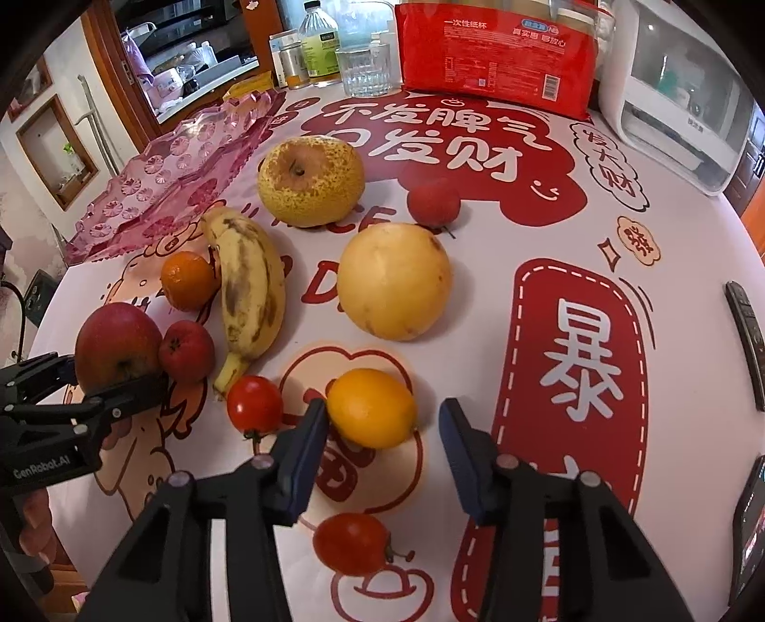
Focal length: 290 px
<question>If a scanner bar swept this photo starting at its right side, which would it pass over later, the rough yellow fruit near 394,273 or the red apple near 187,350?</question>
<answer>The red apple.</answer>
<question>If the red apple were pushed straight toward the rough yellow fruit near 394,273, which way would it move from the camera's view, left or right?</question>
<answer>Right.</answer>
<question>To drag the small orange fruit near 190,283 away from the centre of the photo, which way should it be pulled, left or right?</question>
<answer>Left.</answer>
